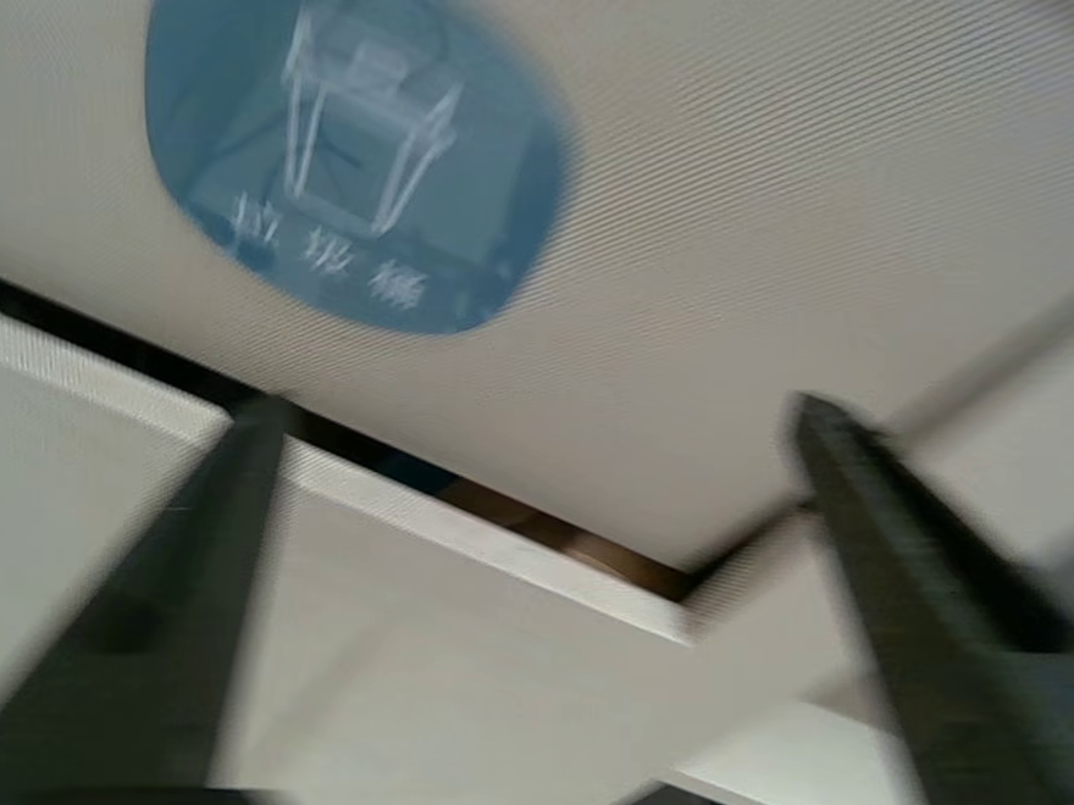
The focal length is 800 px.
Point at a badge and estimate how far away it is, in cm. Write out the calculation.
Pixel: (360, 159)
Opposite edges: (156, 167), (565, 167)
Apparent span = 565 − 156 = 409 px
Actual span ≈ 9.4 cm
Distance from the camera = focal length × actual span / apparent span = 800 × 9.4 / 409 = 18.4 cm
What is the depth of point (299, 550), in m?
0.27
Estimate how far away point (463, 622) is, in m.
0.29
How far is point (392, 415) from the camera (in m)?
0.24
